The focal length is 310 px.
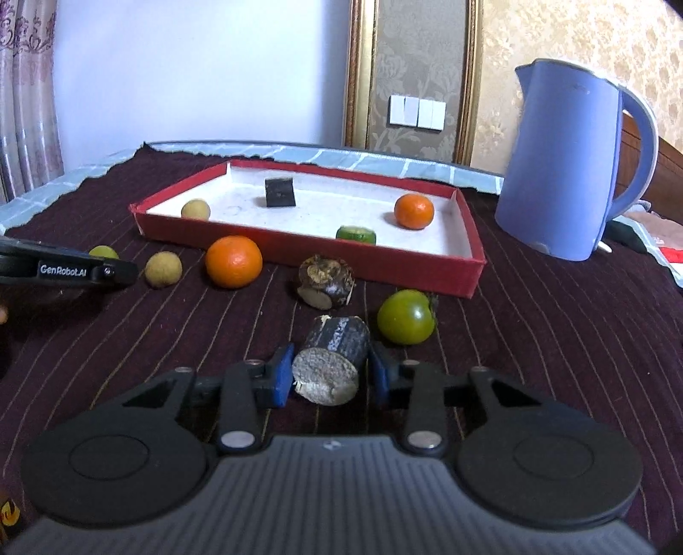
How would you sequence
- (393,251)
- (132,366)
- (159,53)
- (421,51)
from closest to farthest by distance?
1. (132,366)
2. (393,251)
3. (421,51)
4. (159,53)

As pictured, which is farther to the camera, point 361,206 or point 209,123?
point 209,123

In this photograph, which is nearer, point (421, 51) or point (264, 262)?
point (264, 262)

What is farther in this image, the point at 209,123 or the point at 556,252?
the point at 209,123

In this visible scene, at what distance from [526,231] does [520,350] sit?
0.20 meters

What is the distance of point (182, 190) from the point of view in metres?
0.34

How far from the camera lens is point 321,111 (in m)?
0.94

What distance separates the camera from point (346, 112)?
852mm

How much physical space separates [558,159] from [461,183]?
0.25 metres

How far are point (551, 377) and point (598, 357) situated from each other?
2.30 inches

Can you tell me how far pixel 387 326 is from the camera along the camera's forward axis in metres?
0.18

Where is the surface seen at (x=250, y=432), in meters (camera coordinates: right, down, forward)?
(-0.017, 0.034, 0.061)

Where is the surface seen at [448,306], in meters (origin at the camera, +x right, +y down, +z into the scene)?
(0.085, 0.026, 0.221)

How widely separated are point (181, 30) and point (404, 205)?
1.08 meters

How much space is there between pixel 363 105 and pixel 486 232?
663 mm

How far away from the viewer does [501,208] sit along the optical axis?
0.36 meters

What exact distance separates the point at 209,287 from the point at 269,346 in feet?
0.26

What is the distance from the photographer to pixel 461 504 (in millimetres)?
38

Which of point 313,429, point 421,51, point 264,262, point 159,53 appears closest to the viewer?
point 313,429

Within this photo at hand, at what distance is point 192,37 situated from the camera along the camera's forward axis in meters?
0.80

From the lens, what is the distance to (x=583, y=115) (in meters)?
0.23

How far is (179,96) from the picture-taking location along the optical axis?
912 millimetres

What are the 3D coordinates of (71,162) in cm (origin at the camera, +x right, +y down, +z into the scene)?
(-115.8, -48.7, 101.0)
